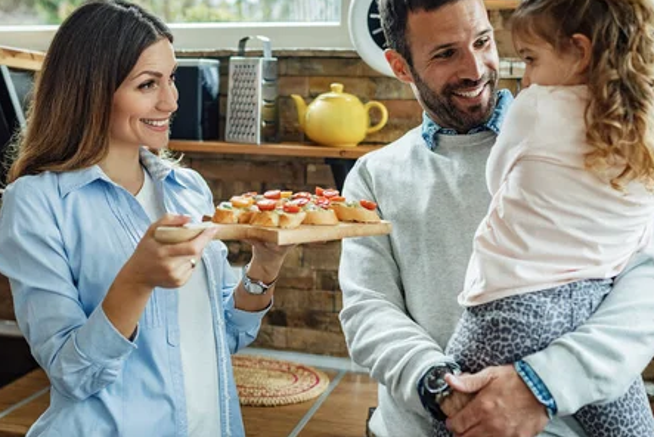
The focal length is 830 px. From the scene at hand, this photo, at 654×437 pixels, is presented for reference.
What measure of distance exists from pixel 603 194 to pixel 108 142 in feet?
2.74

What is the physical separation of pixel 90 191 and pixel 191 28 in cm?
116

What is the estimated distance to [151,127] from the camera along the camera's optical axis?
57.1 inches

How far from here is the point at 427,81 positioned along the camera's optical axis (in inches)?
56.8

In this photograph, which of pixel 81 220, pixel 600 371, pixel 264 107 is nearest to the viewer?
pixel 600 371

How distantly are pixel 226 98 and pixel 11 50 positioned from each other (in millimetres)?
598

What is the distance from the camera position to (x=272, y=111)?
2259 millimetres

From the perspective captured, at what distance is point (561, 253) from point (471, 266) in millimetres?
139

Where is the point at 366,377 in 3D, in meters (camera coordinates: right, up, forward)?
(0.11, -0.45, 2.32)

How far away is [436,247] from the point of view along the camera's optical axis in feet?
4.60

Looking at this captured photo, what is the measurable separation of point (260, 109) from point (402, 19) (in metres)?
0.78

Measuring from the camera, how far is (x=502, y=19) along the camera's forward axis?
215cm

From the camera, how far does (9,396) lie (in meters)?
2.10

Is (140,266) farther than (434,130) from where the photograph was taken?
No

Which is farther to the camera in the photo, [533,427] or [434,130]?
[434,130]

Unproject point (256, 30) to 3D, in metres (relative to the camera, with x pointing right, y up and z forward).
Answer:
(-0.21, 0.55, 2.43)

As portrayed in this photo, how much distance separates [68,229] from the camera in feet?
4.57

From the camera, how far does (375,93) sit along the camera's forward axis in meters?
2.29

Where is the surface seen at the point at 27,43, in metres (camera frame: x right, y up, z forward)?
(-0.95, 0.56, 2.61)

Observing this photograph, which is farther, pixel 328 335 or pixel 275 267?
pixel 328 335

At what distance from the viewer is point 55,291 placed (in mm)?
1327

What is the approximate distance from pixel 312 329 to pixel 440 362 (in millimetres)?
1216

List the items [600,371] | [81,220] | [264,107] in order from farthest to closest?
[264,107] → [81,220] → [600,371]
